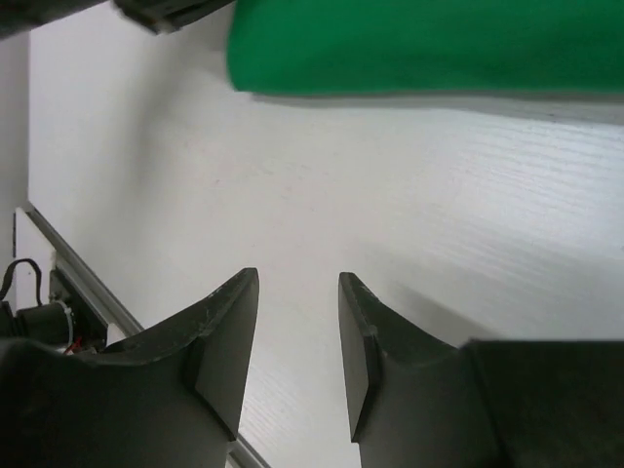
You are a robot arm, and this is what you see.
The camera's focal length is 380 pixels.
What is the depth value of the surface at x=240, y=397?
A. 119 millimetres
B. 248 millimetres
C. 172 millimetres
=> A. 119 millimetres
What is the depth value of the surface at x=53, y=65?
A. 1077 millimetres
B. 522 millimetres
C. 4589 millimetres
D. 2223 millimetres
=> B. 522 millimetres
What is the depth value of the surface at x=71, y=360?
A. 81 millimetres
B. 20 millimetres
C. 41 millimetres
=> C. 41 millimetres
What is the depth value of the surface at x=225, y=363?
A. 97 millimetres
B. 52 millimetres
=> A. 97 millimetres
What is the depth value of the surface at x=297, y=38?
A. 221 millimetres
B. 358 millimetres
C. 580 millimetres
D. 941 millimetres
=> A. 221 millimetres
